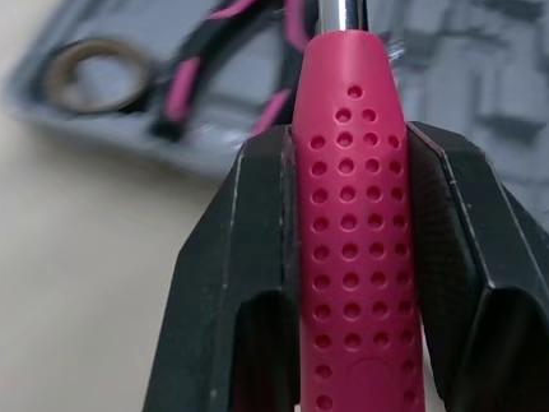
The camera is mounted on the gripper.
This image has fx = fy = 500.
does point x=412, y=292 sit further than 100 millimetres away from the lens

No

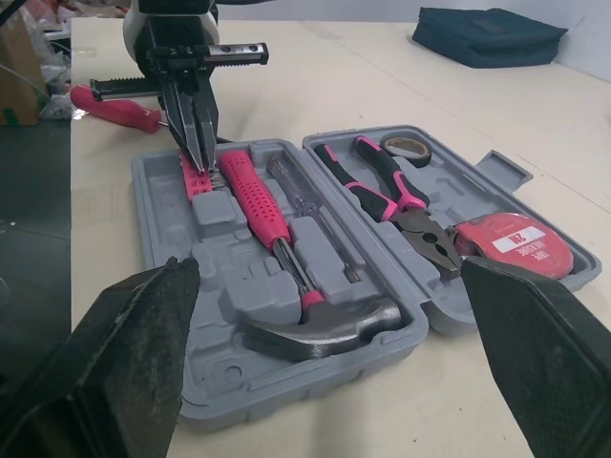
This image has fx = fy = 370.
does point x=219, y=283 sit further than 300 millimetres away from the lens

No

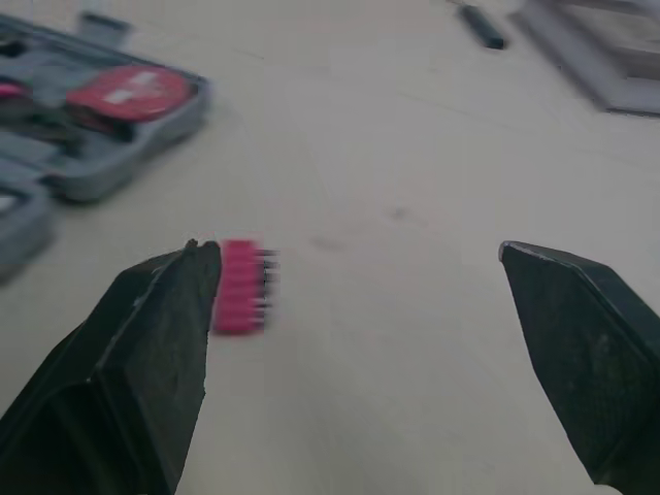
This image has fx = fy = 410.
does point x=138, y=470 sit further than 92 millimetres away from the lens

No

